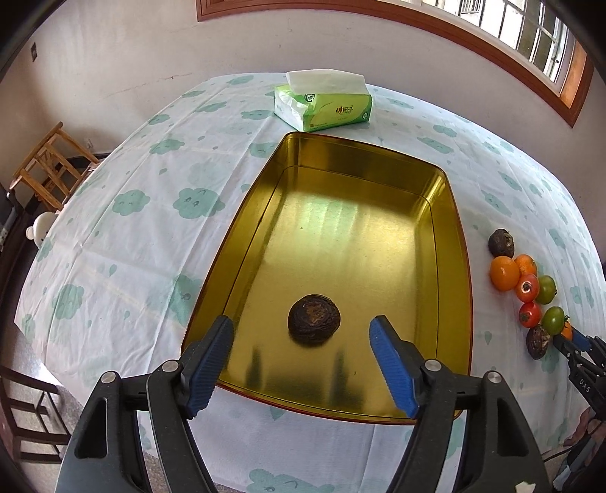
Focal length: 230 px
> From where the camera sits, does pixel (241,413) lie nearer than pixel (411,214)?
yes
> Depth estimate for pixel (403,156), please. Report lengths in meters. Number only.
0.211
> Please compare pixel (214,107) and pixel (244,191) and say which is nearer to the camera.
pixel (244,191)
